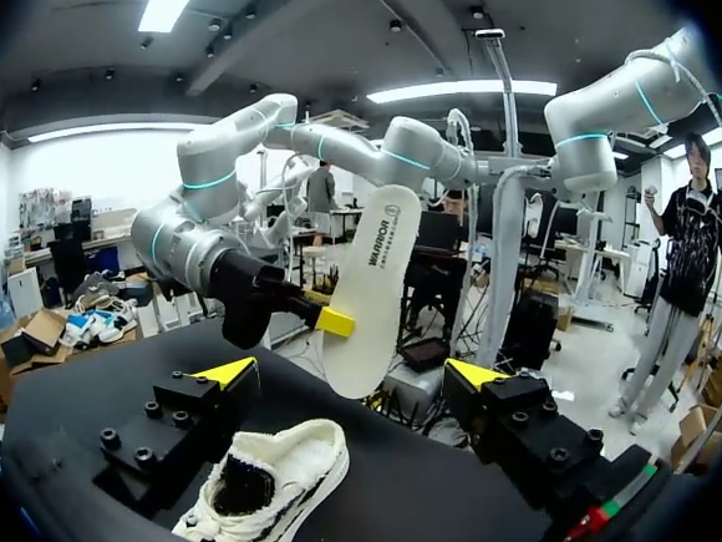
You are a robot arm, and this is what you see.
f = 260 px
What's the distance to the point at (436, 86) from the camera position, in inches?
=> 102.0 inches
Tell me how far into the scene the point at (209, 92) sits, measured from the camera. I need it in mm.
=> 3225 millimeters
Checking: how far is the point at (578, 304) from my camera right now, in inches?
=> 99.5 inches
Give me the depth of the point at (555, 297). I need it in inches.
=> 49.5 inches
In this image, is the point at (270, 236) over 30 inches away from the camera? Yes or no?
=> yes
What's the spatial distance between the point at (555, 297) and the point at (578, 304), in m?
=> 2.101 meters
